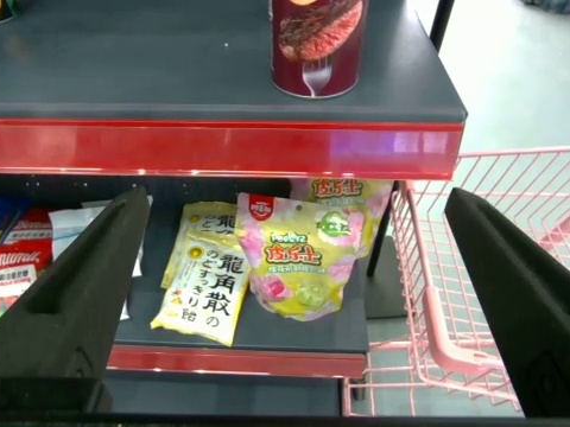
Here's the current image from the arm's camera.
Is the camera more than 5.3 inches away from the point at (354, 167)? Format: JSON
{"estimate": true}

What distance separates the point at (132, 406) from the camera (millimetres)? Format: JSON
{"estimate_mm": 894}

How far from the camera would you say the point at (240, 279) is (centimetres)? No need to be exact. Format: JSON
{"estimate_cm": 64}

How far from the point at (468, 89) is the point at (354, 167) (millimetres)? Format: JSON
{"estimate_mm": 2115}

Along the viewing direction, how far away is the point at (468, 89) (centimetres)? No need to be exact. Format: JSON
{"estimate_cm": 209}

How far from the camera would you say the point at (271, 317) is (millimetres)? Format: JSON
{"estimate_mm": 620}

